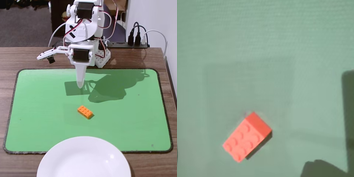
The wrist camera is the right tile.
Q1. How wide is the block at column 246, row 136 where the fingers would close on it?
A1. About 0.7 in.

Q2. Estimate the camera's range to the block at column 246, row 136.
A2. About 5.4 in.

